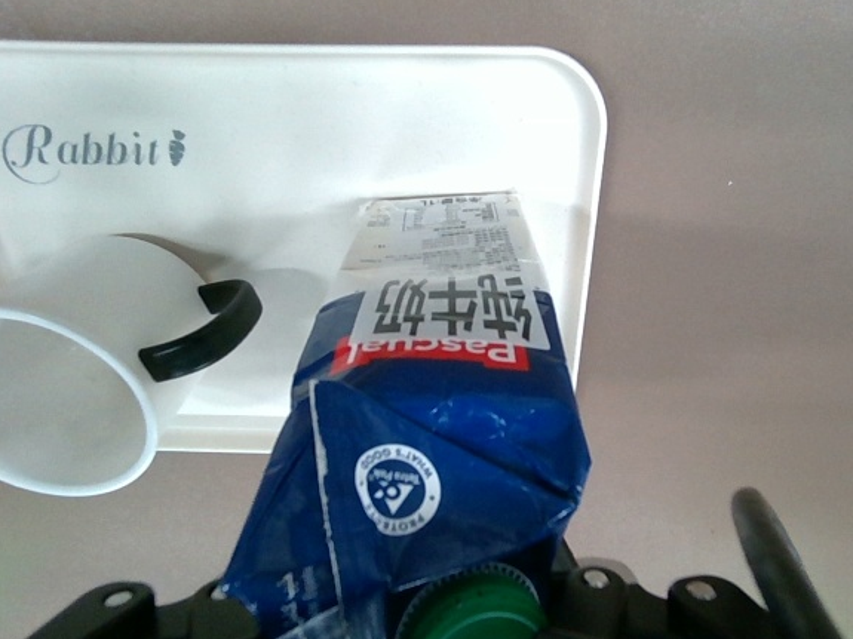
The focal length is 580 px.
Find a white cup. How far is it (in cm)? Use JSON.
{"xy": [106, 328], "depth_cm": 22.0}
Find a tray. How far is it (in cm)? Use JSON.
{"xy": [241, 157], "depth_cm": 26.2}
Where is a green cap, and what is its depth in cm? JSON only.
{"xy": [478, 618], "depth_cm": 9.8}
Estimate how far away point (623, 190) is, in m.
0.274
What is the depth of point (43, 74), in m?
0.245
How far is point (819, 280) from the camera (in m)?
0.297
